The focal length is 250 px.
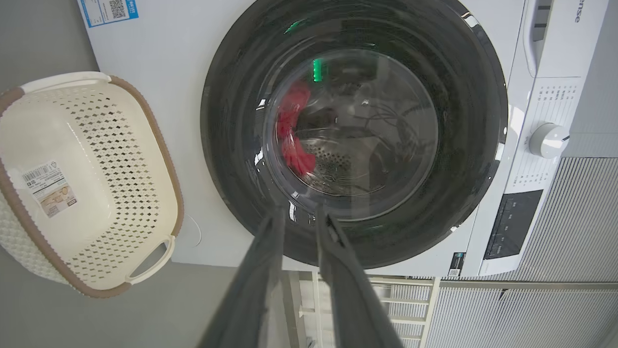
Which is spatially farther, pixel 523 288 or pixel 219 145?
pixel 523 288

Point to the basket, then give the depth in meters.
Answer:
(158, 144), 0.407 meters

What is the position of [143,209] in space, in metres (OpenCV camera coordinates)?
(-0.308, 0.066, 0.444)

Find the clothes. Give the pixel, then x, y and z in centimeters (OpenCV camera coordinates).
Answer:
(289, 139), at (-3.8, -6.7, 47.4)

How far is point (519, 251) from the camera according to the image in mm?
442

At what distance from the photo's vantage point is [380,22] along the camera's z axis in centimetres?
28.5

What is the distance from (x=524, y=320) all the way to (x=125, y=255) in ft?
7.195

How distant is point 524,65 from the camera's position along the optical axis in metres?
0.291

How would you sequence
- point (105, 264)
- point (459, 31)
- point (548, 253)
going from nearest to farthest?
point (459, 31)
point (105, 264)
point (548, 253)

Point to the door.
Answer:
(228, 119)

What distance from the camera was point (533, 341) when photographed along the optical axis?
1.587m

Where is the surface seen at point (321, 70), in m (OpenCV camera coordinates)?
(0.020, -0.165, 0.382)

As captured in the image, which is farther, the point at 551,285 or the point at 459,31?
the point at 551,285

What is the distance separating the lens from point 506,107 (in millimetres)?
303

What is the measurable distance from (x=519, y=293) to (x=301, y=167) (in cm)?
176.2

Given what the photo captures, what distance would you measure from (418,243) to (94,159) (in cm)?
57.2

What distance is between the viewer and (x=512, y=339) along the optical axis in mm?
1606

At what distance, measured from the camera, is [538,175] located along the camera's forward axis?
366mm

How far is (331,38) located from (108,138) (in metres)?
0.397

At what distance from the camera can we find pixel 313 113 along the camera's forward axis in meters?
0.453
